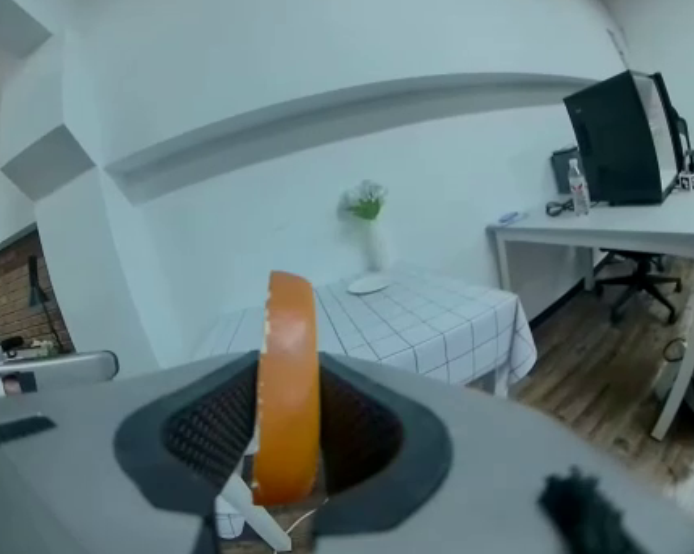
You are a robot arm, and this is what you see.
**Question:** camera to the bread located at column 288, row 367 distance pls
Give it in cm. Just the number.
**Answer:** 9.3

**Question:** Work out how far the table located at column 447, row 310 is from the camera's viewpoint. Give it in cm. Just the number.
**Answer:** 56.4

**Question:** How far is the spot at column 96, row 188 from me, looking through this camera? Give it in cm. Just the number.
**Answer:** 52.7

